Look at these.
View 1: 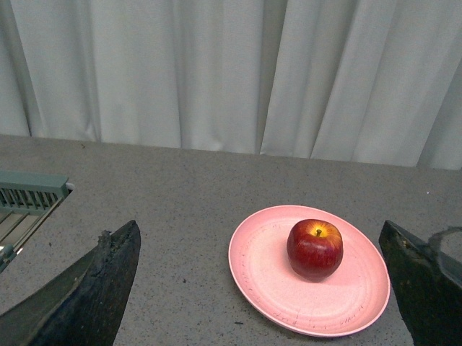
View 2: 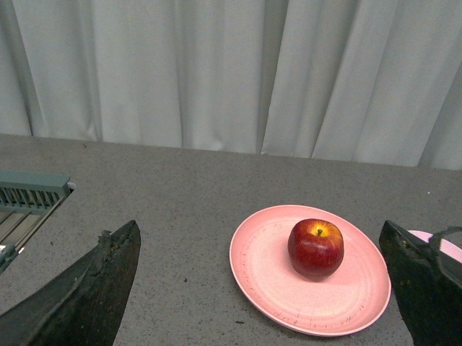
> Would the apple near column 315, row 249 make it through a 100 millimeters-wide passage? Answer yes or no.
Yes.
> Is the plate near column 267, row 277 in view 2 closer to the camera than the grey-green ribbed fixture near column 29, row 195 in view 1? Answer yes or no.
Yes.
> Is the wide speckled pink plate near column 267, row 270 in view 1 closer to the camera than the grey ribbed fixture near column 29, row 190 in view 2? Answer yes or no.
Yes.
